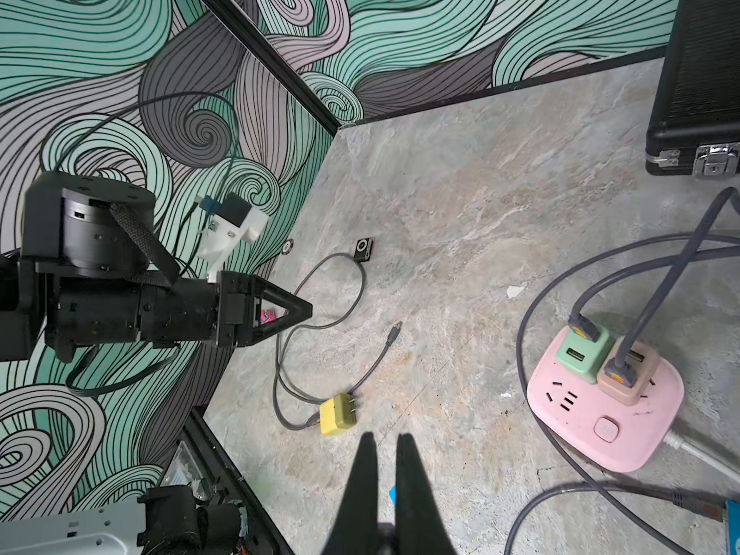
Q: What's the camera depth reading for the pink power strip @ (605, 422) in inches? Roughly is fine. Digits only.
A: 10
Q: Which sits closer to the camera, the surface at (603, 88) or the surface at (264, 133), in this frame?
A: surface at (603, 88)
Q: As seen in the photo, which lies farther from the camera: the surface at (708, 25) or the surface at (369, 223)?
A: surface at (369, 223)
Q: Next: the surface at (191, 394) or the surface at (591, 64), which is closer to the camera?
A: surface at (591, 64)
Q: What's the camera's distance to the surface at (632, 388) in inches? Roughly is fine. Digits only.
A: 8
